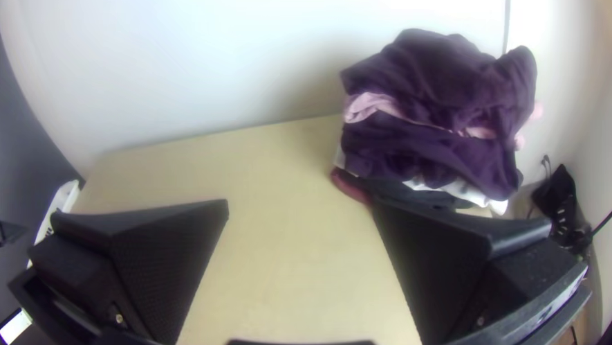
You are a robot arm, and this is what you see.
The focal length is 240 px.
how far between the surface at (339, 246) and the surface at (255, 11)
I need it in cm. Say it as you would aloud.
Fifty-four centimetres
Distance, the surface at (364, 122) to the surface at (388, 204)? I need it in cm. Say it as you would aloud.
Twenty-two centimetres
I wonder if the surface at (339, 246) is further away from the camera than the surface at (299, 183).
No
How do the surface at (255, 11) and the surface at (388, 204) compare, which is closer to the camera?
The surface at (388, 204)
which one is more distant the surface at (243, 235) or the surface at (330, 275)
The surface at (243, 235)
